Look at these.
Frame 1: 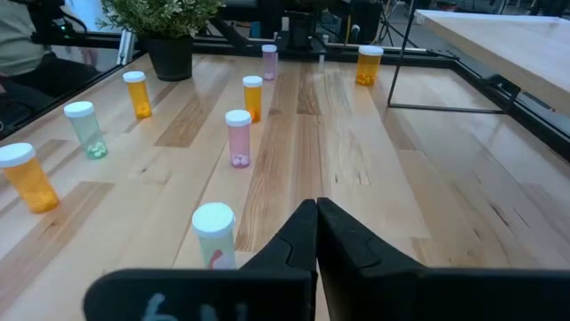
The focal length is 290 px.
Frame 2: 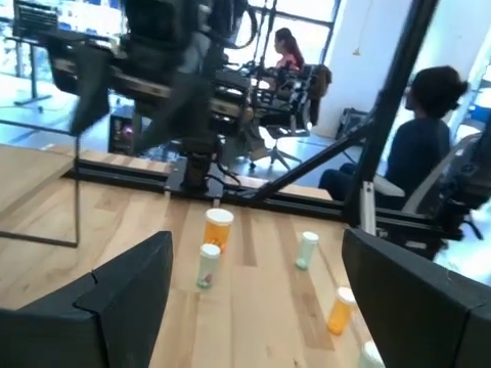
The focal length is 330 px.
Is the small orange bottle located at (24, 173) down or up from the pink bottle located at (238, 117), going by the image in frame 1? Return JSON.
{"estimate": "down"}

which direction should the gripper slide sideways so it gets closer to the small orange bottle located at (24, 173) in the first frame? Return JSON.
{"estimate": "left"}

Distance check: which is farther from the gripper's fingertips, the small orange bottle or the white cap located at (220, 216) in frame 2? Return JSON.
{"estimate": "white cap"}

